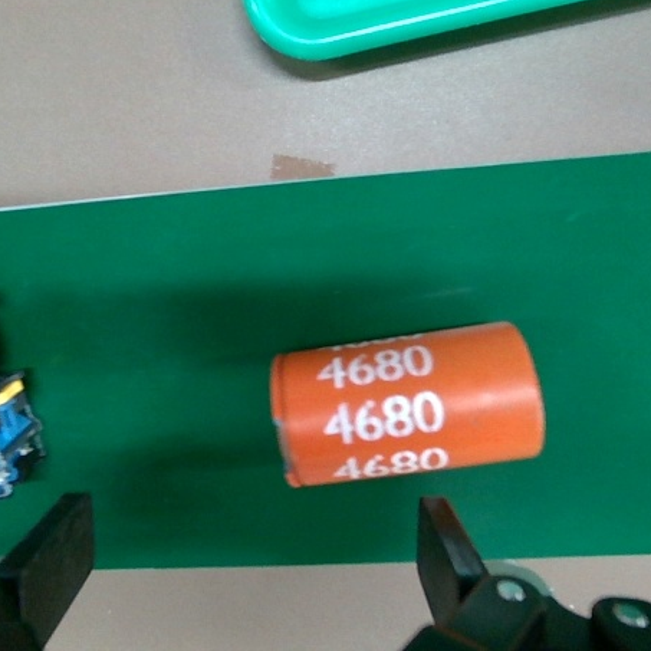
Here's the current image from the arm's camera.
Do I correct left or right to get aligned with the orange cylinder? Tell me briefly.
Confirmed: right.

Do I correct left or right to get aligned with the green tray seen at (x=314, y=10)? Tell me briefly.
Confirmed: right.

From this vantage point, how far off is the orange cylinder? Answer in a sentence.
The orange cylinder sits about 164 millimeters away.

Would the jaws have to travel up or down in the wrist-cam image to be aimed directly at the orange cylinder? Answer in a sentence.
Camera frame says up.

For the green tray seen at (x=314, y=10), give the up-or-down offset from the gripper's boresight in the wrist image. Tell me briefly.
About 181 millimeters up.

So how far away from us is the green tray seen at (x=314, y=10) in this picture? Tell me briefly.
Close to 244 millimeters.

